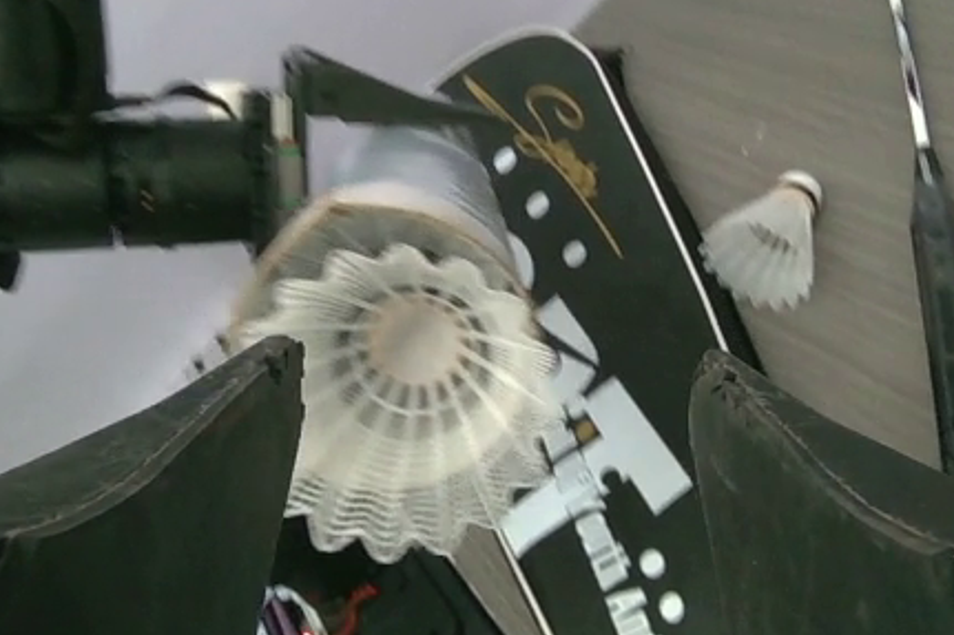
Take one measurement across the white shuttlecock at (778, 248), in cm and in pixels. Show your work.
Real size: about 5.7 cm
Edges: (748, 204), (809, 291)
Size in the image = sqrt((809 - 748)^2 + (291 - 204)^2) = 106 px
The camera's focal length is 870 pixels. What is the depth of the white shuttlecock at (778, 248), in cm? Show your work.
Distance = focal length * real size / size in the image = 870 * 5.7 / 106 = 46.8 cm
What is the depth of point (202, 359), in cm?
78.1
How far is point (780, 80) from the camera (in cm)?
58.4
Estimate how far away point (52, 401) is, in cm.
73.0
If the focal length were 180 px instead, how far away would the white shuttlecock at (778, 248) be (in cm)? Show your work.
Distance = focal length * real size / size in the image = 180 * 5.7 / 106 = 9.7 cm
